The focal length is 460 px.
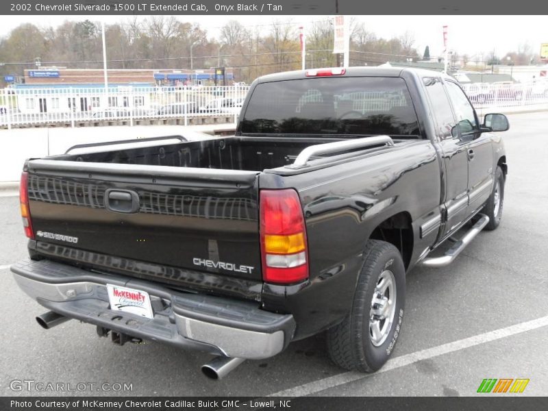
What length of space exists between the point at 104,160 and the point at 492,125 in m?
4.07

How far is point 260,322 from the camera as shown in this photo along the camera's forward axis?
2.17m

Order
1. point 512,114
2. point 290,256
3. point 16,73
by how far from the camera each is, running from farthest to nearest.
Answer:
point 16,73, point 512,114, point 290,256

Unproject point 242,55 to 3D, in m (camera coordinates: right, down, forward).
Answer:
(-5.28, -24.83, 75.88)

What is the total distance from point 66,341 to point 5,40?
8904 cm

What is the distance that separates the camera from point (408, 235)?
3410mm

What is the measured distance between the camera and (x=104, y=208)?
261cm

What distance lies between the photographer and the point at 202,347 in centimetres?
229

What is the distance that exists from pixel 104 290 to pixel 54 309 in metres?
0.37

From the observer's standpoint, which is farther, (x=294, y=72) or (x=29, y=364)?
(x=294, y=72)

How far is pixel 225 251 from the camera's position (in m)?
2.31

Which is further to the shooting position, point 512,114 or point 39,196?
point 512,114

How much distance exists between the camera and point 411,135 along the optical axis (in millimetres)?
3818

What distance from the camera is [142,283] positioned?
2.56 m

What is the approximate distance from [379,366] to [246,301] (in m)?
1.18

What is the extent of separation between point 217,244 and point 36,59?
8335 centimetres

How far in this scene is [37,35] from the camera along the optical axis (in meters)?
76.9

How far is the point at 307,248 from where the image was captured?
2.26 m

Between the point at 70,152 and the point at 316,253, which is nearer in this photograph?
the point at 316,253

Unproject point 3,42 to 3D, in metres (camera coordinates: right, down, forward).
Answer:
(-44.73, -26.86, 75.50)

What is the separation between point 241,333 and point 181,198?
29.2 inches

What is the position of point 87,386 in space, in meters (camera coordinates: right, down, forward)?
(-1.18, 1.15, 2.90)

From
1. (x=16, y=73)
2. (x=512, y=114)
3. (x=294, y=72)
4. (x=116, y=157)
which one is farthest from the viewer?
(x=16, y=73)
